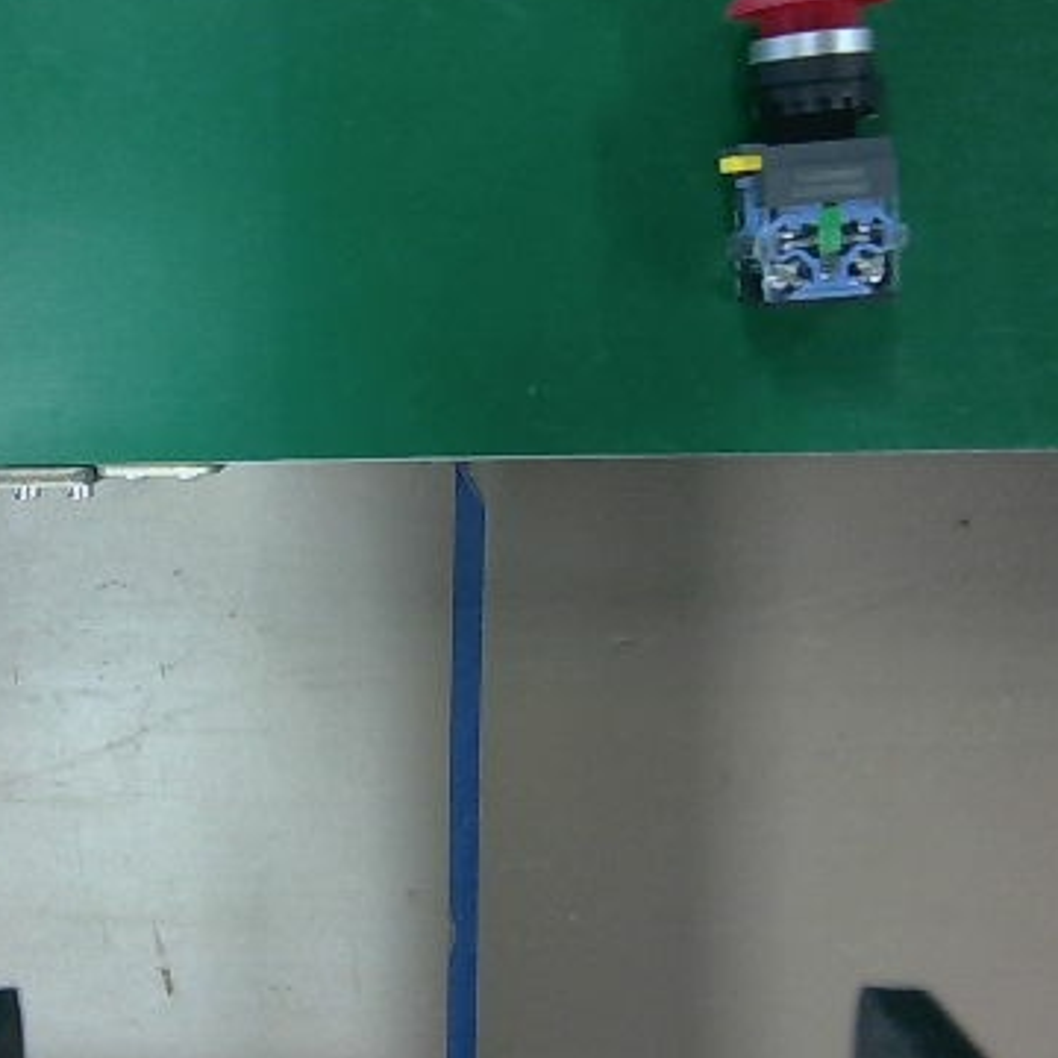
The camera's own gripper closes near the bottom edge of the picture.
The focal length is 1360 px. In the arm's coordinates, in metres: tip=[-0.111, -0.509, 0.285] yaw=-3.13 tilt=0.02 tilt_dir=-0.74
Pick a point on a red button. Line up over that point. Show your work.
Red button: at (815, 139)
Going straight down, the gripper lands at: (401, 609)
Offset right in the picture: about 0.105 m
Offset up in the picture: about 0.133 m
Picture right, in the arm's axes = (cos(yaw), sin(yaw)) = (cos(-3.13), sin(-3.13)) = (-1.000, -0.012)
Picture up, in the arm's axes = (-sin(yaw), cos(yaw)) = (0.012, -1.000)
Move = offset right * picture right + offset up * picture up = 0.105 * (-1.000, -0.012) + 0.133 * (0.012, -1.000) = (-0.103, -0.134) m
New position = tip + move = (-0.111, -0.509) + (-0.103, -0.134) = (-0.214, -0.643) m
Distance to move = sqrt((-0.103)^2 + (-0.134)^2) = 0.169 m
Lined up before the move (within 0.02 m)? 0.169 >= 0.02, so no
